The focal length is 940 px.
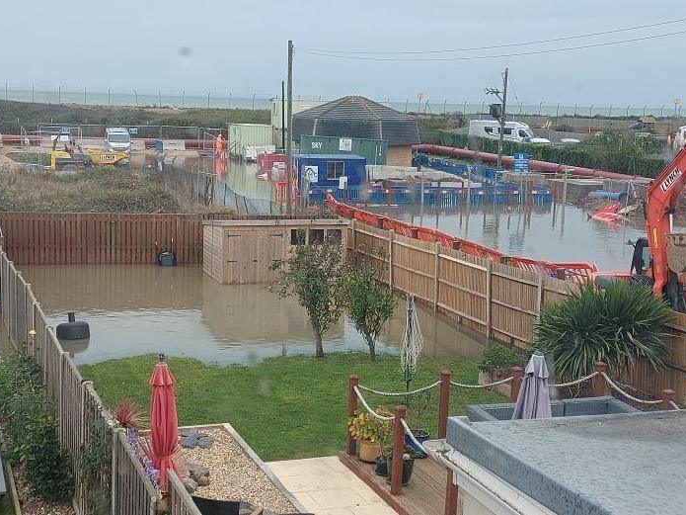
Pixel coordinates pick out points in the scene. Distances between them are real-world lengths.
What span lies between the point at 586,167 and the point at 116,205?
121ft

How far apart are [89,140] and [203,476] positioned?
2489 inches

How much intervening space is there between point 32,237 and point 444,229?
16107 mm

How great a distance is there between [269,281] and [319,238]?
191cm

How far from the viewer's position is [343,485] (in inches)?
461

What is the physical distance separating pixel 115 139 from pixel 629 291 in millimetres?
52260

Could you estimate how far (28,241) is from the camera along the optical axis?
27.5 metres

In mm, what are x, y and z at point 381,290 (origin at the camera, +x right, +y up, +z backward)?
(738, -626, -18065)

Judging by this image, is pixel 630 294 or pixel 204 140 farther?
pixel 204 140

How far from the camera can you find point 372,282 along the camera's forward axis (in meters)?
18.0

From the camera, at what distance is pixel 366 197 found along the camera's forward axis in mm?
43778

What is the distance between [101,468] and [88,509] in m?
0.82

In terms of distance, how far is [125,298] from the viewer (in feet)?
78.3

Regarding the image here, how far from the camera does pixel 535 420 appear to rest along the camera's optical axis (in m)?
7.47

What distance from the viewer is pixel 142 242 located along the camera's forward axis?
2860cm

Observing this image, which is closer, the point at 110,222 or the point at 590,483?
the point at 590,483

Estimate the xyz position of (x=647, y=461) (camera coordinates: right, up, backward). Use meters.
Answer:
(2.09, -1.40, -6.54)

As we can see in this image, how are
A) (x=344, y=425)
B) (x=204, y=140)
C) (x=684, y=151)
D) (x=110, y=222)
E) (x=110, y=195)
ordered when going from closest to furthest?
(x=344, y=425) < (x=684, y=151) < (x=110, y=222) < (x=110, y=195) < (x=204, y=140)

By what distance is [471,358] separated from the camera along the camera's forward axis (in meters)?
19.0

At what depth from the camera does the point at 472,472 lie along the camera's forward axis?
22.0ft

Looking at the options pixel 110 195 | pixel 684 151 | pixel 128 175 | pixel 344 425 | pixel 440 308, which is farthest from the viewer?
pixel 128 175

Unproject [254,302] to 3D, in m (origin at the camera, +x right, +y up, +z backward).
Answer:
(-2.28, -1.16, -23.92)

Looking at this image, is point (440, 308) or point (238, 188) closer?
point (440, 308)
